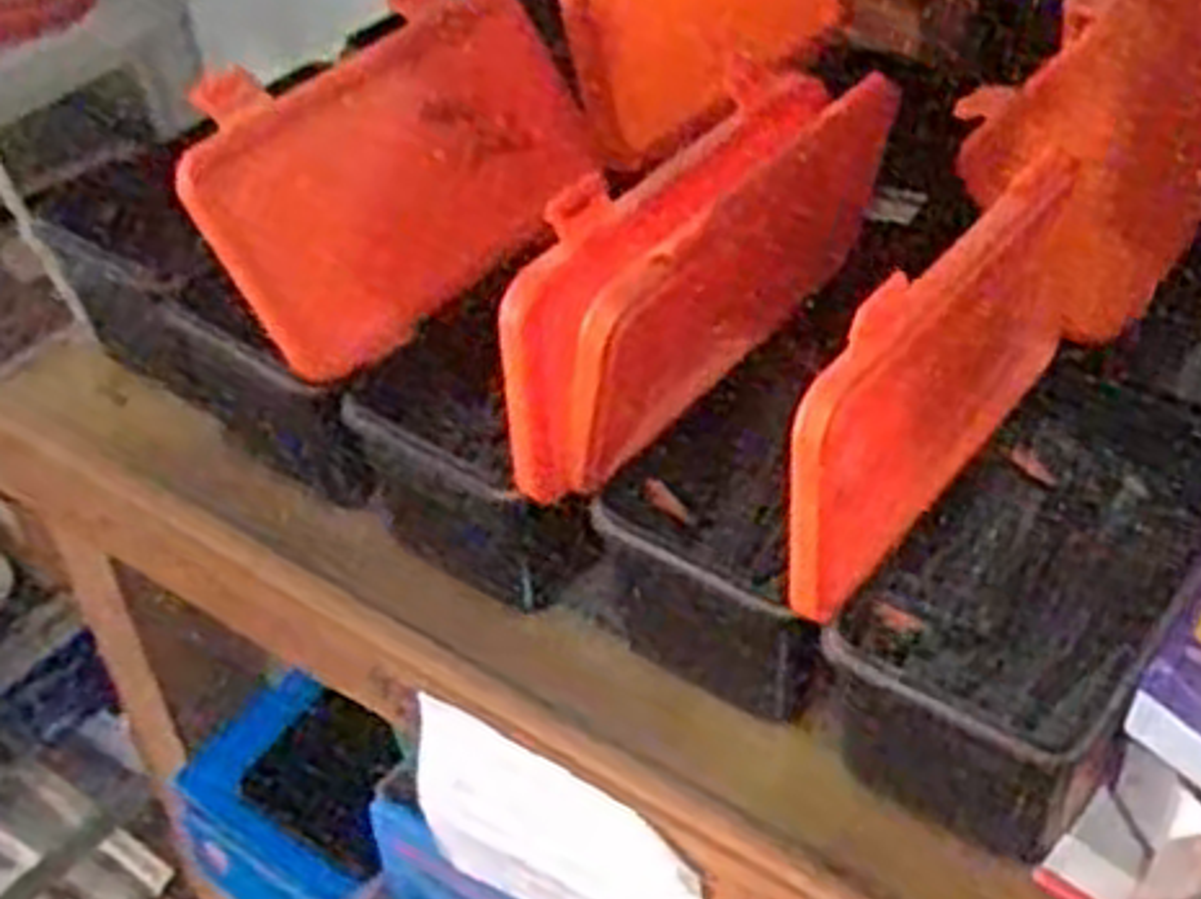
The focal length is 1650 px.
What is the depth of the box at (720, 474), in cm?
48.9
